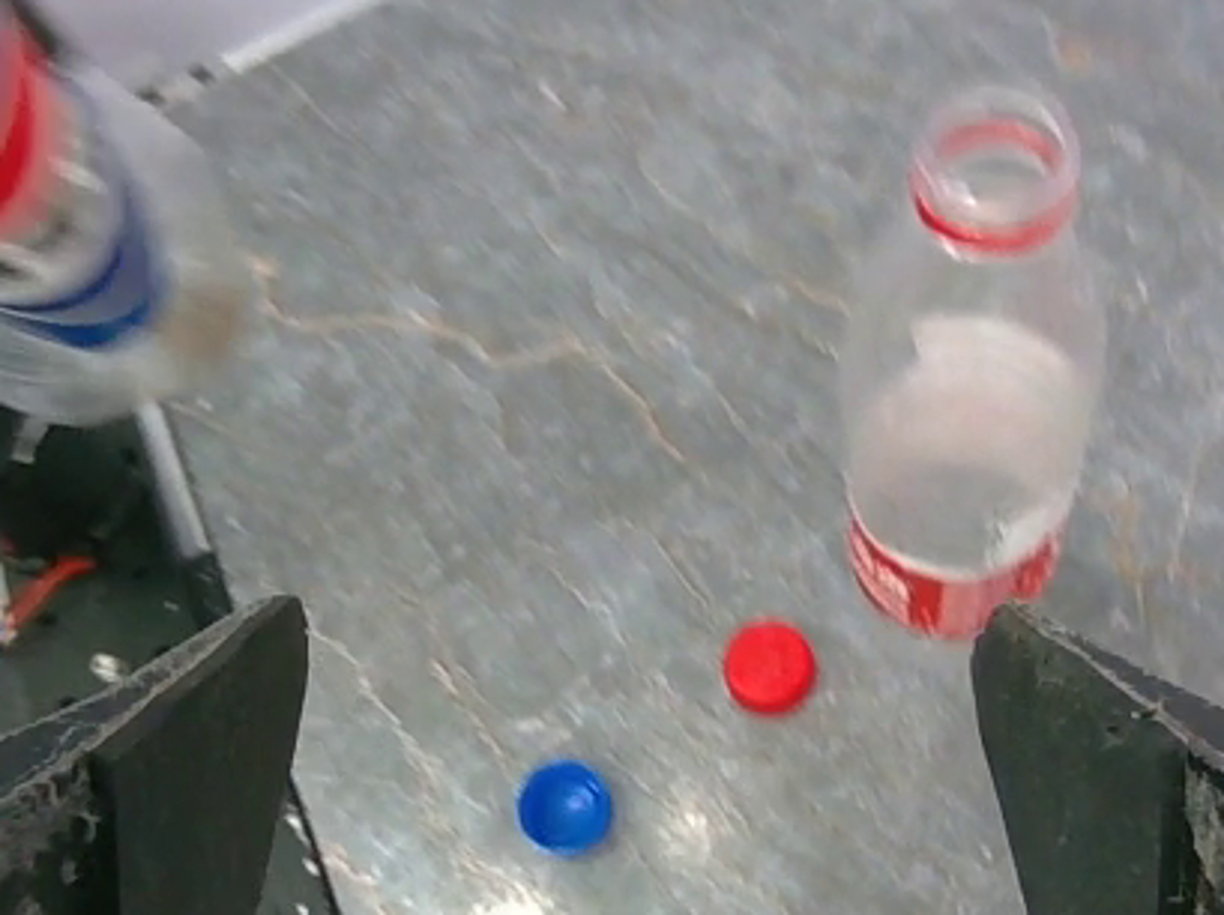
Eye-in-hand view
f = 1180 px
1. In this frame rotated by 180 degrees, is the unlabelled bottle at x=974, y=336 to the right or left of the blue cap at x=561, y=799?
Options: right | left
left
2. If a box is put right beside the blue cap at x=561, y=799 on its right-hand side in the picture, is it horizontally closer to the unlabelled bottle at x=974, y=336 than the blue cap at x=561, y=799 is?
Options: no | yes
yes
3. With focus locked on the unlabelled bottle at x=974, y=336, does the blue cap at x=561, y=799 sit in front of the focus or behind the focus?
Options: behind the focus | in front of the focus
behind the focus
